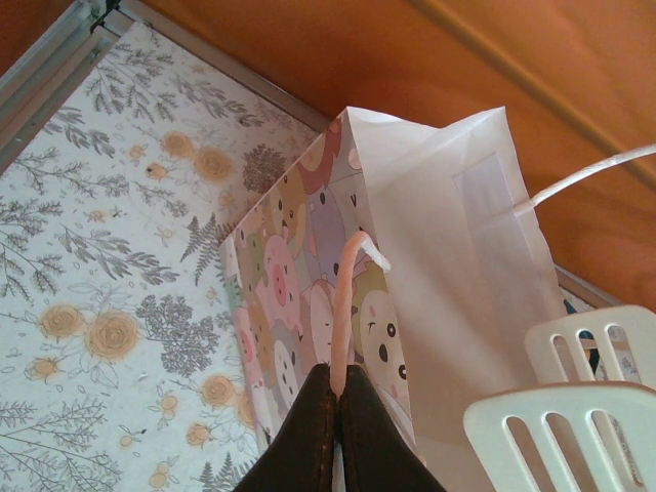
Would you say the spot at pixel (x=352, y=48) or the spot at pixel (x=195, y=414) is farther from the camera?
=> The spot at pixel (x=352, y=48).
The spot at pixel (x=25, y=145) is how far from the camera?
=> About 0.359 metres.
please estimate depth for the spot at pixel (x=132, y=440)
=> About 0.333 metres.
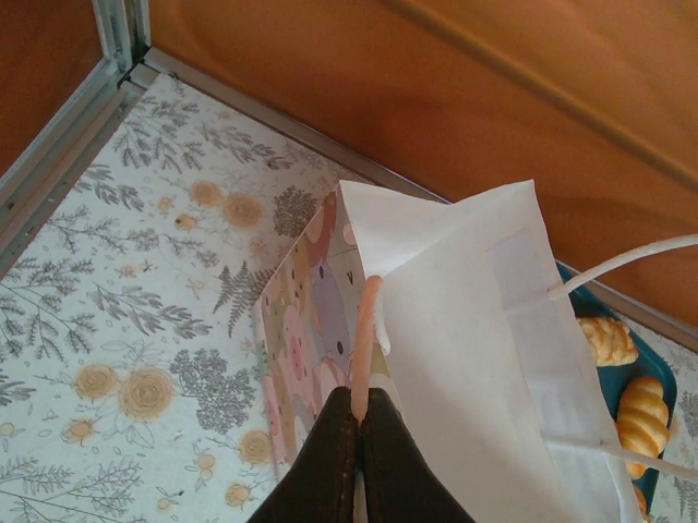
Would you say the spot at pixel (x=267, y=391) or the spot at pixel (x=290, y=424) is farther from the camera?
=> The spot at pixel (x=267, y=391).
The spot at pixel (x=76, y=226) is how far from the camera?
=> About 0.383 metres.
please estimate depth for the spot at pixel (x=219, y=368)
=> About 0.387 metres.
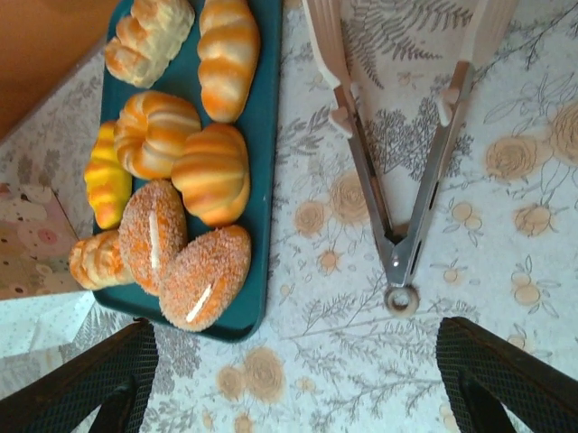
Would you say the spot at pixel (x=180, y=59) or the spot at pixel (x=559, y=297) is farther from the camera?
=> The spot at pixel (x=180, y=59).
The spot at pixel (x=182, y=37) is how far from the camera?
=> About 0.366 metres.
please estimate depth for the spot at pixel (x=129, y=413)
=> About 0.081 metres.
